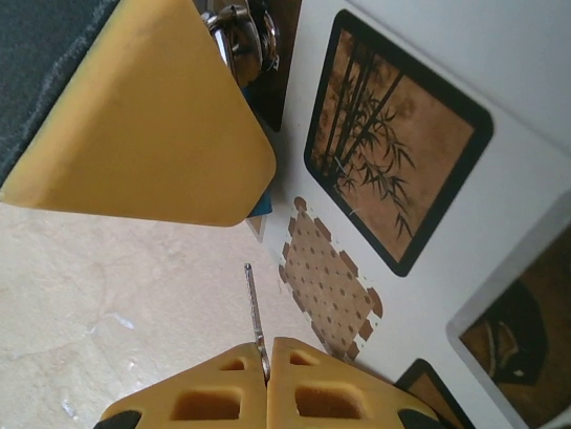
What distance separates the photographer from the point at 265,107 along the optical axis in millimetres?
91

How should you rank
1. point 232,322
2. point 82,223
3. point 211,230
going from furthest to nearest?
point 82,223, point 211,230, point 232,322

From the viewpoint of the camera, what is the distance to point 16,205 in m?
0.047

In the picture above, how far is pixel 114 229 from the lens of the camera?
23.8cm

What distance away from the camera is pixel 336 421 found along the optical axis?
6.2 centimetres

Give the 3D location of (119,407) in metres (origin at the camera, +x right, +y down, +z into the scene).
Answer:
(-0.026, 0.031, 0.064)

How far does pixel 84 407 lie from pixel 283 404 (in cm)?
16.9

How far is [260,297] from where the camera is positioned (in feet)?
0.636

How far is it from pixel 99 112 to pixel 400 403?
0.062m

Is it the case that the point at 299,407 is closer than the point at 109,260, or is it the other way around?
the point at 299,407

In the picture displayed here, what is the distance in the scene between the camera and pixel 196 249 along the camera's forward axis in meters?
0.216

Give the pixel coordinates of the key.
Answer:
(254, 305)

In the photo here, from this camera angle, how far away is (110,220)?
24.2cm

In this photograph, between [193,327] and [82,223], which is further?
[82,223]

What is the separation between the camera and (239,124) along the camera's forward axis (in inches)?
2.58

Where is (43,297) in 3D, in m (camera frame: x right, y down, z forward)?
(-0.138, 0.047, 0.228)

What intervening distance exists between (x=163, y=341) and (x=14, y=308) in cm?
10.5

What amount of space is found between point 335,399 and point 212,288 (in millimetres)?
137
